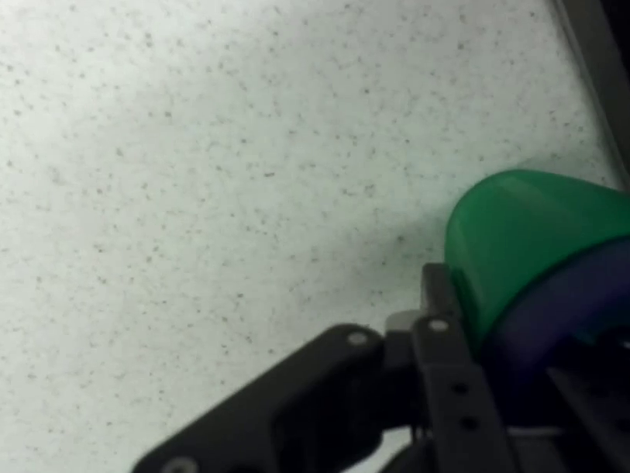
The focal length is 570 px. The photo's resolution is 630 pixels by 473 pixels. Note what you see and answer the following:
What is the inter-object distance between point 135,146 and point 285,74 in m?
0.056

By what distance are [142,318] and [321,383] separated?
140 mm

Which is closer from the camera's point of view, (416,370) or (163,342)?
(416,370)

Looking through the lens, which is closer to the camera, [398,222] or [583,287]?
[583,287]

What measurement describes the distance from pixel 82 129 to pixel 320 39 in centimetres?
8.3

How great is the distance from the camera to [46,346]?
23.5 centimetres

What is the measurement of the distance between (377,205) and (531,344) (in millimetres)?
98

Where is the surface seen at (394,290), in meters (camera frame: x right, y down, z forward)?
(0.031, 0.021, 0.223)

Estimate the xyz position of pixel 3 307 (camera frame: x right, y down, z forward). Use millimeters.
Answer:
(-119, 27, 226)

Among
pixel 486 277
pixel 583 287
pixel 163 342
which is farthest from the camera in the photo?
pixel 163 342

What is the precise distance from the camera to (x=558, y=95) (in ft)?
0.606

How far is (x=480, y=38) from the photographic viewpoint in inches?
6.92

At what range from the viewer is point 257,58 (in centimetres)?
18.0

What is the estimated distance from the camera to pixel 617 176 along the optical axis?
19.8 centimetres

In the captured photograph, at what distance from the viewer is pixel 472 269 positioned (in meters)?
0.152

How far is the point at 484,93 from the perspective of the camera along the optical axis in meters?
0.184

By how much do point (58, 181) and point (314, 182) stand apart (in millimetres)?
88

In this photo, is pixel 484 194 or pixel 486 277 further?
pixel 484 194

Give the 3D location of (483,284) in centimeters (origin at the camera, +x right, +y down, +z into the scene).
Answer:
(4.3, 1.2, 14.4)

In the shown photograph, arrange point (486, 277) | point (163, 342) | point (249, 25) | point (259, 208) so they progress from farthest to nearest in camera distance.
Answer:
1. point (163, 342)
2. point (259, 208)
3. point (249, 25)
4. point (486, 277)

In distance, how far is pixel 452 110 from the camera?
0.187m

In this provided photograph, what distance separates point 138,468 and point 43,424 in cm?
19.6

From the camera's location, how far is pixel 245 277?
21.9 centimetres
